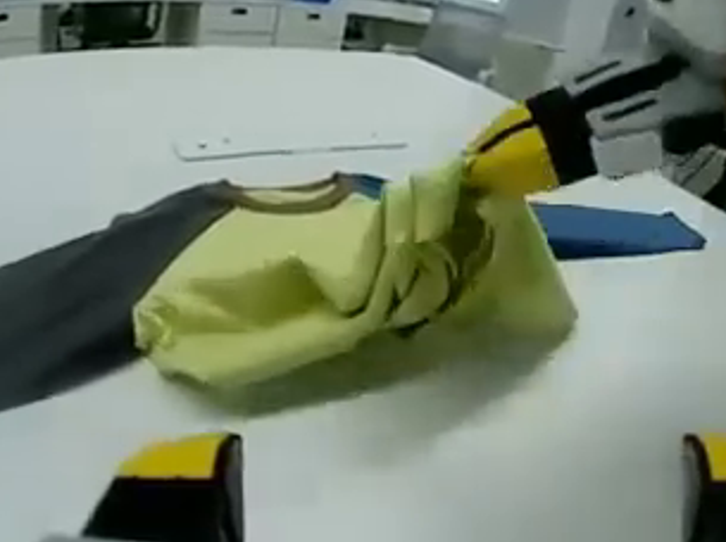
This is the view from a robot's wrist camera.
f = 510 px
The real-world distance between the yellow-green garment at x=353, y=286 and the blue sheet at x=617, y=229 is approximately 37 cm.
Judging by eye, the yellow-green garment at x=353, y=286 is 29 cm from the camera.
The camera sees the blue sheet at x=617, y=229 at a depth of 51 cm.
Between the spot at x=672, y=122 and the spot at x=146, y=481, the one closer to the camera is the spot at x=146, y=481.
The distance from the camera to the spot at x=677, y=319 is 39 cm.
A string stretched from the spot at x=693, y=369 to the spot at x=146, y=481 would measure 39 cm.
